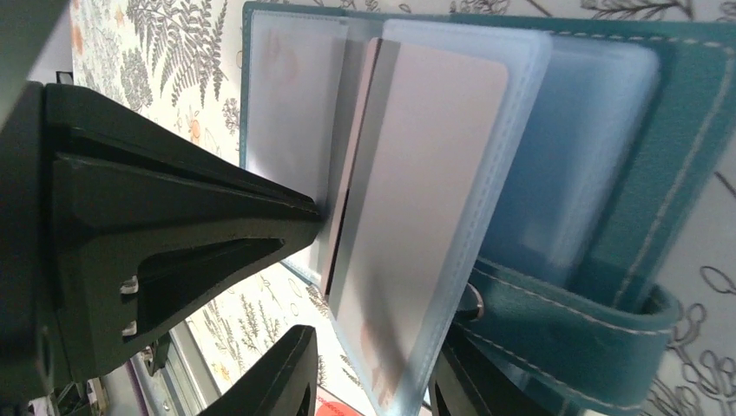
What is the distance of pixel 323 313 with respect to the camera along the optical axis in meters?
0.16

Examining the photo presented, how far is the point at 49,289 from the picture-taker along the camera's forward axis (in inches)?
2.79

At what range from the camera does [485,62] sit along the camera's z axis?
0.07 meters

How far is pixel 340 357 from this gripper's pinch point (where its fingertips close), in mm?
67

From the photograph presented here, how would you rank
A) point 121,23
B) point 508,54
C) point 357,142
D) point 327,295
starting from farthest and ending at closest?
point 121,23, point 327,295, point 357,142, point 508,54

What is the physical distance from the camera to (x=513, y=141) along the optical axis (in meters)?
0.06

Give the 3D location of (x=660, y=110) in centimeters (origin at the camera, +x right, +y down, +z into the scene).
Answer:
(5.5, -1.9, 6.9)

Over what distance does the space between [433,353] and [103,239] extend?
7.1 centimetres

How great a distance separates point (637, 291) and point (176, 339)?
1.061 feet

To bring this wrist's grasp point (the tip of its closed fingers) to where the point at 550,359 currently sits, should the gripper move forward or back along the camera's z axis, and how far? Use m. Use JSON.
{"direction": "back", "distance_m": 0.021}

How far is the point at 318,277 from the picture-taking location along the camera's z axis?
15.0 cm

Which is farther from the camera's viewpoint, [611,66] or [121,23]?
[121,23]

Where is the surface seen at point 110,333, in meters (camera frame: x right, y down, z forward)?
(-0.066, 0.031, 0.094)

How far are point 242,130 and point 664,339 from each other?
16.2 centimetres

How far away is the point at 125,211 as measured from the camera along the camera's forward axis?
76 mm

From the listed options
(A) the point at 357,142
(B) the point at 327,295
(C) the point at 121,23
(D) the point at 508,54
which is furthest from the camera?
(C) the point at 121,23

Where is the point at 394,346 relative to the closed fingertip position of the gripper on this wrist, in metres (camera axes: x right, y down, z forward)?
(0.004, -0.001, -0.003)

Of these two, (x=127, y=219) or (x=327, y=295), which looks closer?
(x=127, y=219)

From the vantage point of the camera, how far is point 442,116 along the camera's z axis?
7.5 centimetres

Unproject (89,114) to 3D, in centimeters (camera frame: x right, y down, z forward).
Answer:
(-6.7, -2.3, 8.8)

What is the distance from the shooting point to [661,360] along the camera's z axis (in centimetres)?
7.0

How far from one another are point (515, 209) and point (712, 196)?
3.4cm

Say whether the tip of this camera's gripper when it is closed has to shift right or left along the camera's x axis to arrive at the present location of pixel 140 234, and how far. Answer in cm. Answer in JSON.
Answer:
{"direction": "left", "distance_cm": 5.0}

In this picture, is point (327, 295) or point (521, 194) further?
point (327, 295)

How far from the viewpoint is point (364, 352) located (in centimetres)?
10.5

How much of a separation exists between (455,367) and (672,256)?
0.05 m
